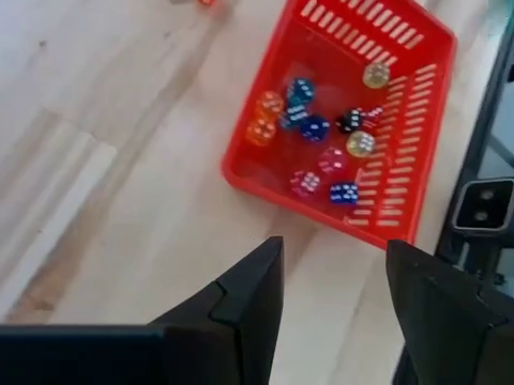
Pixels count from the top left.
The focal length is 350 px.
Q: gripper cam: up or down to line up with the basket at (x=336, y=35)?
A: up
Q: distance from camera to the basket at (x=336, y=35) (cm)?
A: ~24 cm
Q: Can you tell how far the red die at (x=332, y=164) is from the camera (cm)?
A: ~22 cm
